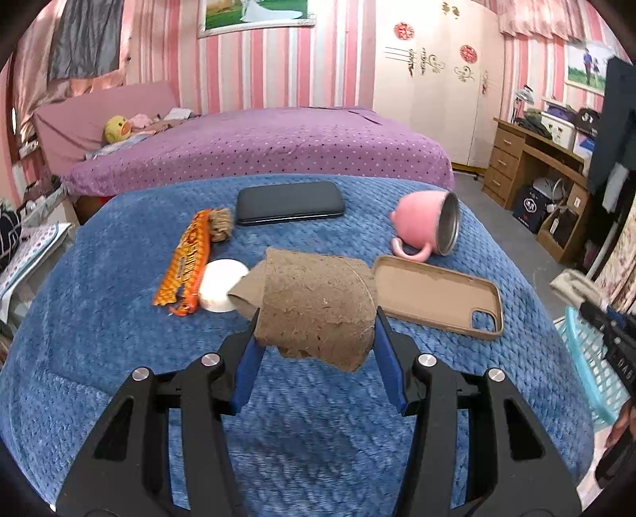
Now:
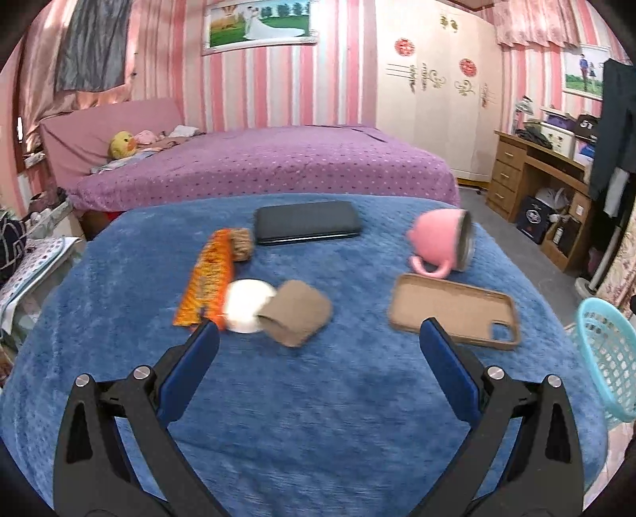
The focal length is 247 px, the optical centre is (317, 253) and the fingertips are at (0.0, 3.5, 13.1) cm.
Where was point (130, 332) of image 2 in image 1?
[114, 313]
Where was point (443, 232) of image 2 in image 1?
[424, 214]
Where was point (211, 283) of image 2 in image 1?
[190, 263]
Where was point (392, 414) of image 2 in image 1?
[360, 400]
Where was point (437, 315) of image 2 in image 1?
[414, 300]
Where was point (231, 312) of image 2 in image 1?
[204, 291]
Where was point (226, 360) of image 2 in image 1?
[200, 339]
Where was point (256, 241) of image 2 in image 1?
[236, 221]
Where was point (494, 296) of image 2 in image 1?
[477, 283]
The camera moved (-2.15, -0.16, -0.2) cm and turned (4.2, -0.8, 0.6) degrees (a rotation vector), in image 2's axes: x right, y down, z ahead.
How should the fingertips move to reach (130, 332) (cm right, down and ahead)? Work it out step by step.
Match in image 1: (114, 313)
Lens distortion: too large to triangulate
Estimated depth ~ 19.2 cm
Right of the camera ~ -19.7 cm
Down from the camera ~ 8.3 cm
Offset = (right, down, depth) - fingertips = (-19.7, 8.3, 19.2) - (0.0, 3.5, 13.1) = (-19.7, 4.8, 6.1) cm
Between the fingers? no
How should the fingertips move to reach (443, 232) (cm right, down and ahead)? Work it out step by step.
Match in image 1: (424, 214)
Lens distortion: too large to triangulate
Estimated depth ~ 25.9 cm
Right of the camera ~ 14.5 cm
Down from the camera ~ -2.4 cm
Offset = (right, down, depth) - fingertips = (14.5, -2.4, 25.9) - (0.0, 3.5, 13.1) = (14.5, -5.9, 12.8) cm
Between the fingers? no
